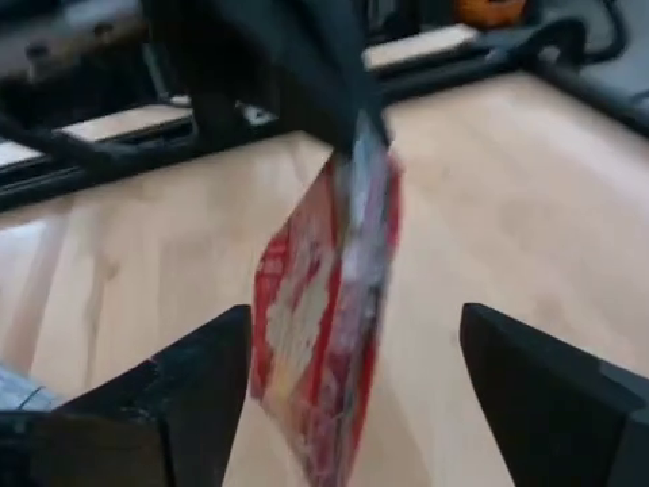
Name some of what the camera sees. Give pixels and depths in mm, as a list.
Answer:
- bag [331,311]: 114 mm

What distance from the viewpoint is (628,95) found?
16.53 inches

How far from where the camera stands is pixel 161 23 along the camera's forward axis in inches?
5.31

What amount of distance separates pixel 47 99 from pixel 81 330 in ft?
0.717

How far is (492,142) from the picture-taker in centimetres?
42.1

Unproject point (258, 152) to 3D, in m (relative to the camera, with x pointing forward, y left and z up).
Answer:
(0.463, 0.069, 0.096)

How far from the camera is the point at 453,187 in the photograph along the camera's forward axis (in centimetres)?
37.9

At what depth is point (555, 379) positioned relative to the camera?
0.072 m

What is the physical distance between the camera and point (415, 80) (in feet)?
1.647

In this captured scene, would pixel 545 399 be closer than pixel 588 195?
Yes

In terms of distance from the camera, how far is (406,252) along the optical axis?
331mm

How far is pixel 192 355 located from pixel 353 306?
0.047 m

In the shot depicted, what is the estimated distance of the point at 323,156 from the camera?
43.9cm

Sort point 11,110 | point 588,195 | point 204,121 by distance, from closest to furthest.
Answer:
point 11,110
point 588,195
point 204,121

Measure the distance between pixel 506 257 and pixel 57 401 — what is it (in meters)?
0.308

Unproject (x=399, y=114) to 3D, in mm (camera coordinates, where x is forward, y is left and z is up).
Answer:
(482, -82, 141)

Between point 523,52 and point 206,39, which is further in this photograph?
point 523,52

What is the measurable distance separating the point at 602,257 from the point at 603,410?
0.936ft
